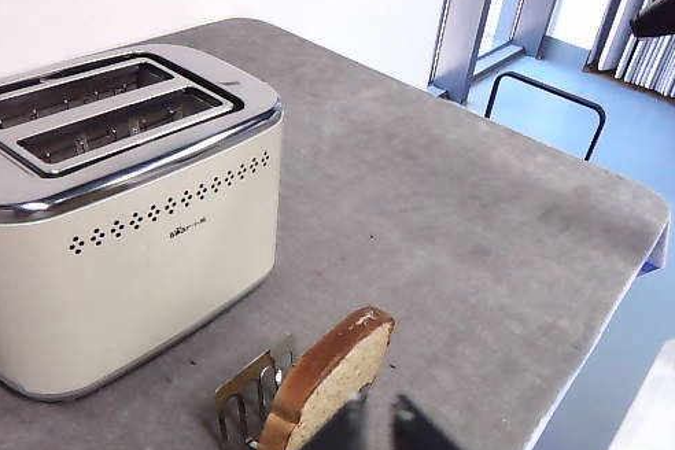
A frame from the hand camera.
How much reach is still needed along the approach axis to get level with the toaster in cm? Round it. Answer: 25
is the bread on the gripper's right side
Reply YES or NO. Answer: NO
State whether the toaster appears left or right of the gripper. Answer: left
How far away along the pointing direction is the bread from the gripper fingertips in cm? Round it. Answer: 18
